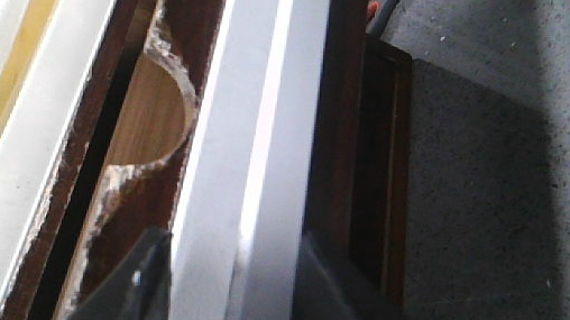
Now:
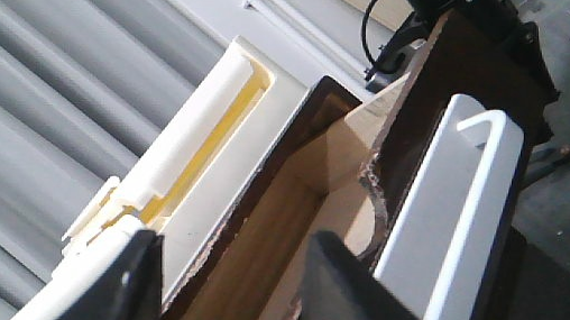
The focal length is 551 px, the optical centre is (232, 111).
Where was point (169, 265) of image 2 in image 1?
[3, 233]
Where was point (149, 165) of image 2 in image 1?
out of view
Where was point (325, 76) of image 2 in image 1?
out of view
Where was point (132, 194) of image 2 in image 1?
out of view
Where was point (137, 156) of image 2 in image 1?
hidden
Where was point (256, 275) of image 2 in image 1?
hidden
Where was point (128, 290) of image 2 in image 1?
on the gripper
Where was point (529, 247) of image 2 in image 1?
[415, 63]
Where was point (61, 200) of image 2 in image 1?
out of view
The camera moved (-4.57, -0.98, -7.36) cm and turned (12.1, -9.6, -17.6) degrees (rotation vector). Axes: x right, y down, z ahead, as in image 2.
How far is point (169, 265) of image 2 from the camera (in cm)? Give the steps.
Same point in image 1: (3, 233)
Lens distortion: small
Corrected for the turn = (3, 233) rotated by (-12.1, 9.6, 17.6) degrees = (51, 286)
Parallax in x = 51 − 169 = -118 px
Pixels from centre = 51 − 232 = -181 px
Depth = (focal length × move right − pixels from centre × move ahead) ÷ parallax = (551 × (-4.57) − (-181) × (-7.36)) ÷ (-118) = (-2518.07 − 1332.16) ÷ (-118) = -3850.23 ÷ (-118) = 32.6 cm
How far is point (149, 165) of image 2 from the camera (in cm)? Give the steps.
Same point in image 1: out of view, so can't triangulate
Depth by eye ≈ 35.9 cm
